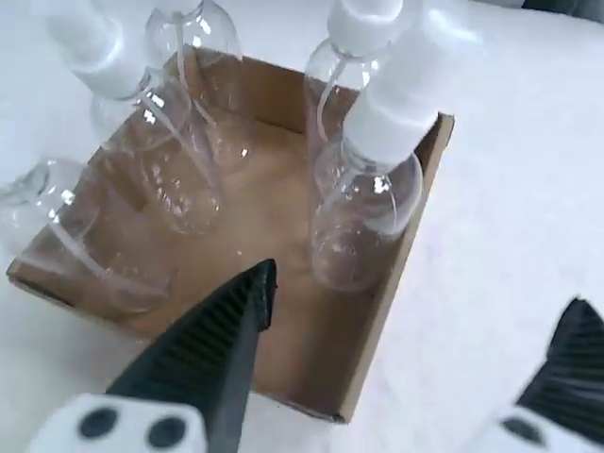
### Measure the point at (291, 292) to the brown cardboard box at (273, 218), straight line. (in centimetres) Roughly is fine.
5 centimetres

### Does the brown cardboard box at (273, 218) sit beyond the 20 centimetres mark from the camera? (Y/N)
Y

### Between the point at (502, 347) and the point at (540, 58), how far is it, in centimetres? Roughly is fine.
23 centimetres

